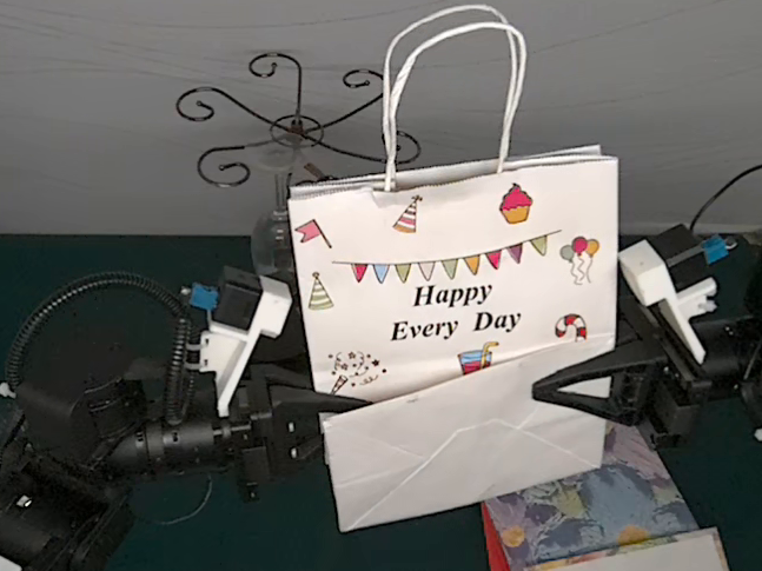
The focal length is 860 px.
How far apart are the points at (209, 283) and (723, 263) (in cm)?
33.1
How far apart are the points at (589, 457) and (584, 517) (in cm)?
29.3
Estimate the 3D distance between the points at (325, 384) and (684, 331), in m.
0.242
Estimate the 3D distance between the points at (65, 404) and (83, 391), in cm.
1.3
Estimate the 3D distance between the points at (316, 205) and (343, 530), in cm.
25.8
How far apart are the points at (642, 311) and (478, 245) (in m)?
0.146
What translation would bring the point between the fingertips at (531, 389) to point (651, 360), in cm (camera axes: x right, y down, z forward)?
7.8, -2.1, -1.7
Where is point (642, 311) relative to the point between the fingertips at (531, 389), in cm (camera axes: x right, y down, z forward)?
8.0, -5.5, 0.7
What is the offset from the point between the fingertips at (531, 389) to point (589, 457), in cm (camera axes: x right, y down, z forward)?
5.8, 5.7, 5.9
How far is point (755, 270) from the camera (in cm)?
58.4
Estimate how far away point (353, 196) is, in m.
0.533
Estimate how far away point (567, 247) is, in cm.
55.3
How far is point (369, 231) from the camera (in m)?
0.546
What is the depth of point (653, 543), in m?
0.874
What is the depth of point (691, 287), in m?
0.546
